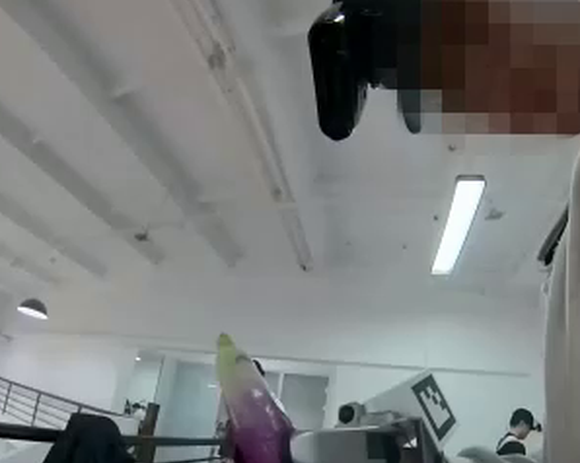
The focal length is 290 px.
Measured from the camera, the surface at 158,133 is 282.4 cm away.
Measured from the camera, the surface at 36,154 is 285.7 cm away.
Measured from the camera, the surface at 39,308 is 354.8 cm away.
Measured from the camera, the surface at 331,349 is 346.2 cm away.
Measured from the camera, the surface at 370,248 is 368.8 cm away.
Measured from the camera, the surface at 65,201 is 350.6 cm away.
